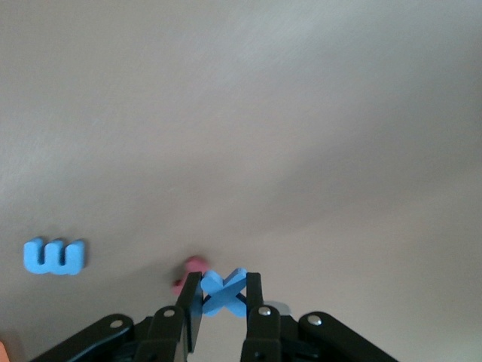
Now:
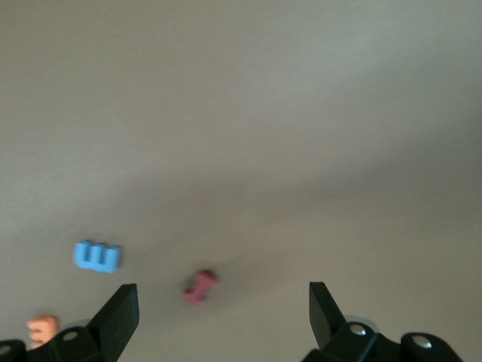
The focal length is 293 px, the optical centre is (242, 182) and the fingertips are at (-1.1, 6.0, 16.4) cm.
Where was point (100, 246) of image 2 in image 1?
[57, 242]
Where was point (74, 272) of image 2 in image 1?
[26, 280]
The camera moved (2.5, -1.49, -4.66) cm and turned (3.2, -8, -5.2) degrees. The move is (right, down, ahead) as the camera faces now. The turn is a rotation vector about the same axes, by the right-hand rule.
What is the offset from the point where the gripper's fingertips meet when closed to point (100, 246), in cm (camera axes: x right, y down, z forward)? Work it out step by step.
In image 1: (57, 242)
Lens distortion: small
Corrected for the turn = (57, 242) rotated by (-3.2, 8, 5.2) degrees = (103, 240)
Parallax in y = 240 - 246 = -6 px, too small to triangulate
Estimated depth ≈ 26.6 cm
Right of the camera = (x - centre x) × depth / focal length = (100 - 242) × 26.6 / 293 = -12.9 cm
Down from the camera = (y - centre y) × depth / focal length = (246 - 182) × 26.6 / 293 = 5.8 cm
From the fingertips = (right, down, depth) - fingertips = (-12.9, 5.8, 26.6) - (-1.1, 6.0, 16.4) = (-11.8, -0.2, 10.2) cm
Between the fingers? no
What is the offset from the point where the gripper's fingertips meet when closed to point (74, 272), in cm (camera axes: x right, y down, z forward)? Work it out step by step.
In image 1: (26, 280)
Lens distortion: small
Corrected for the turn = (26, 280) rotated by (-3.2, 8, 5.2) degrees = (73, 272)
Parallax in x = 73 - 74 = -1 px, too small to triangulate
Estimated depth ≈ 27.6 cm
Right of the camera ≈ -16.1 cm
Down from the camera ≈ 8.6 cm
From the fingertips = (right, down, depth) - fingertips = (-16.1, 8.6, 27.6) - (-1.1, 6.0, 16.4) = (-15.0, 2.6, 11.2) cm
Between the fingers? no
